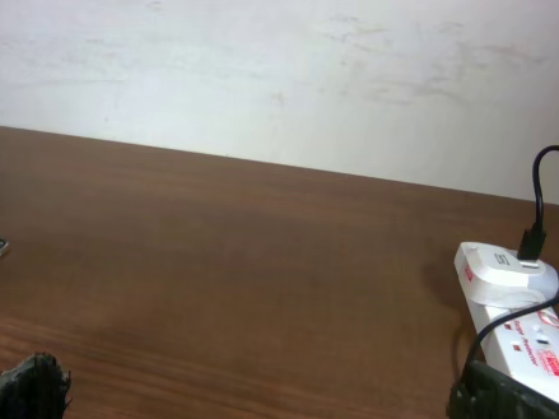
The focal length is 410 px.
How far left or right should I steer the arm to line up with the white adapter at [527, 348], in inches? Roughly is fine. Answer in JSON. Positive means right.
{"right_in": 8}
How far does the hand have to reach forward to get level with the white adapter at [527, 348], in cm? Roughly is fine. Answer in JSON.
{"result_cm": 17}
